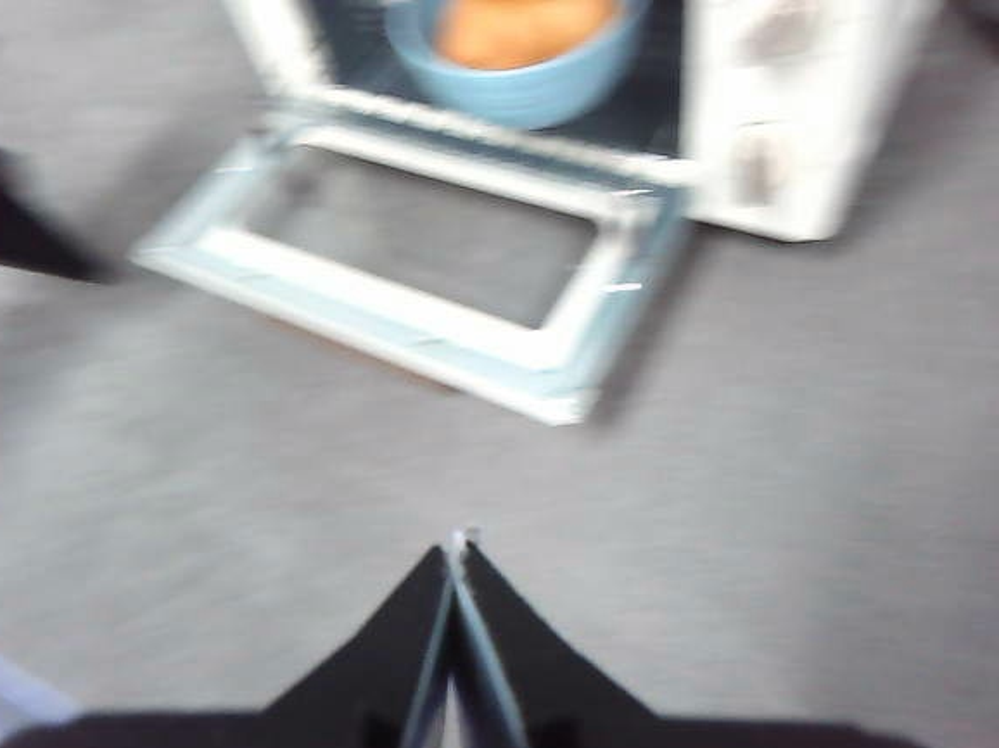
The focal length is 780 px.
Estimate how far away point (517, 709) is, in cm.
8.0
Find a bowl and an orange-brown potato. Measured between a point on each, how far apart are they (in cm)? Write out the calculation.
Bowl: pixel (526, 85), depth ≈ 36.5 cm
Orange-brown potato: pixel (526, 26), depth ≈ 36.9 cm
Gap across the image ≈ 2.9 cm
Depth gap = 36.9 − 36.5 = 0.4 cm
Total distance = √(gap across the image² + depth gap²) = √(2.9² + 0.4²) = 2.9 cm
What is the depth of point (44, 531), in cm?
44.3
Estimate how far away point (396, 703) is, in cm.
8.0
